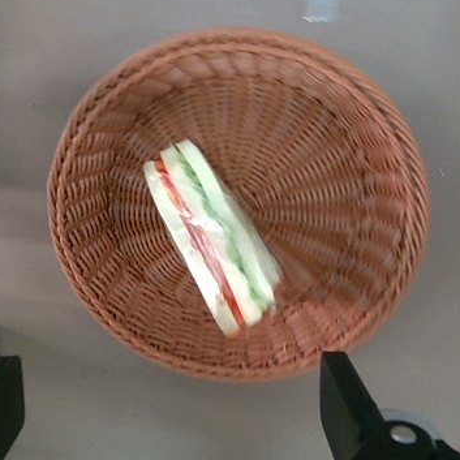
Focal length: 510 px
on the wrist cam picture how far up or down is the basket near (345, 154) from where the fingers aim
I need it in centimeters. Roughly is fine. Positive means down. -3
Work out how far the gripper fingertips are from the sandwich. I need it in centimeters. Roughly is fine. 19
To get my fingers lined up with the basket, which way and how far do I move sideways, in centimeters? Roughly is fine. Count right as positive. +13
Still short of the basket after the jaws advance 60 cm straight ahead? No
